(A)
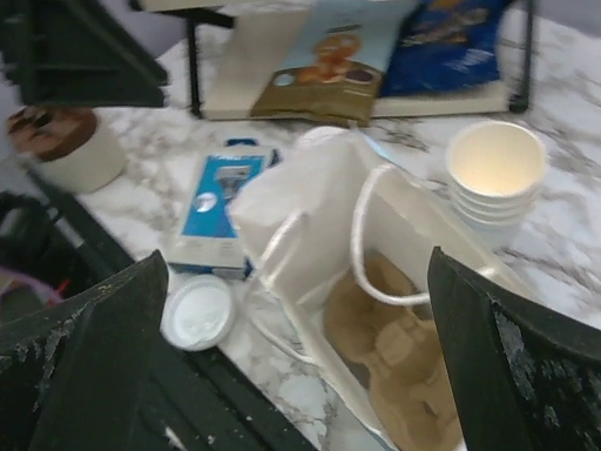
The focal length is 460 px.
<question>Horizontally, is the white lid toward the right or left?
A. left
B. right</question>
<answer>A</answer>
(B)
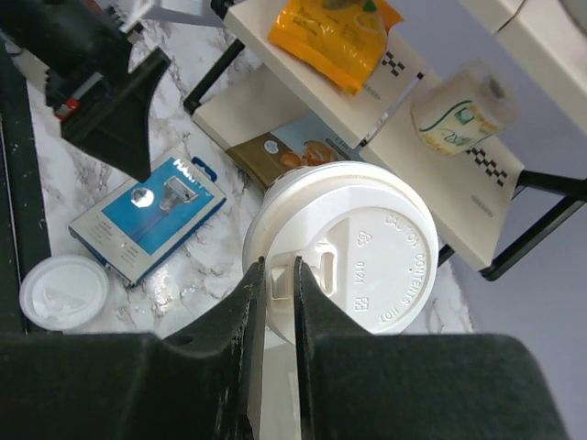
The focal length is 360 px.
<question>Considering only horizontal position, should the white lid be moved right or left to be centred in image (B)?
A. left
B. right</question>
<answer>B</answer>
